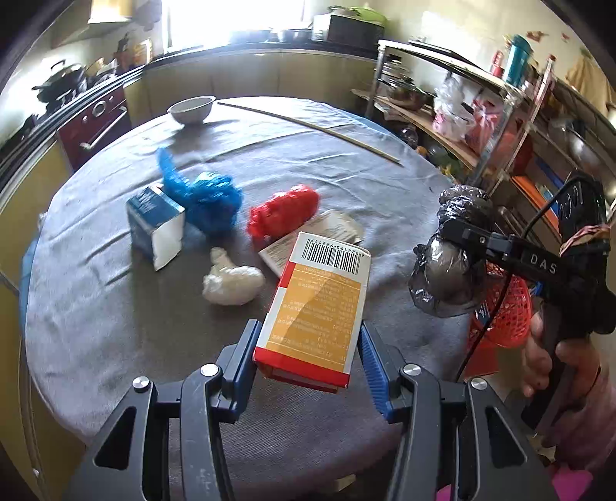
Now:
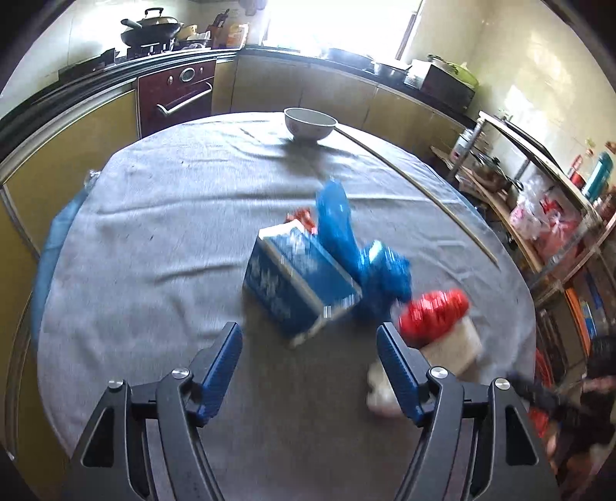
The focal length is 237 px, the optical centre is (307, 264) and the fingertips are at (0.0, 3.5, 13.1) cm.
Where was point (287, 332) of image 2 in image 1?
[151, 260]
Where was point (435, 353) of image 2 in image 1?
[282, 245]
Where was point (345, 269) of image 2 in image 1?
[176, 202]
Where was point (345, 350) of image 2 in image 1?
[198, 262]
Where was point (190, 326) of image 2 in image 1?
[101, 280]
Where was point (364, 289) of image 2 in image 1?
[188, 209]
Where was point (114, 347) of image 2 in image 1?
[64, 313]
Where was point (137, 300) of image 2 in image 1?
[75, 279]
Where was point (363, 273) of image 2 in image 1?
[188, 198]
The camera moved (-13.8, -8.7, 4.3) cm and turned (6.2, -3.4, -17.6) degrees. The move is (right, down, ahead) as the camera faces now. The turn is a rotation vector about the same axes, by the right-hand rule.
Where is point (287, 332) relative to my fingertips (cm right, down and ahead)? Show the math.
In image 1: (151, 260)
Lens distortion: too large to triangulate
Depth ≈ 19.3 cm
Right of the camera ≈ -1.7 cm
Down from the camera ≈ 5.7 cm
Offset = (right, down, depth) − fingertips = (-1.7, 5.7, 19.3) − (0.0, 3.5, 13.1) = (-1.7, 2.2, 6.2) cm
Between the fingers? no
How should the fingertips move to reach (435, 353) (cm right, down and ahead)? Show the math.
In image 1: (282, 245)
Lens distortion: too large to triangulate
Depth ≈ 20.2 cm
Right of the camera ≈ 12.9 cm
Down from the camera ≈ 8.9 cm
Offset = (right, down, depth) − fingertips = (12.9, 8.9, 20.2) − (0.0, 3.5, 13.1) = (12.9, 5.4, 7.1) cm
Between the fingers? no
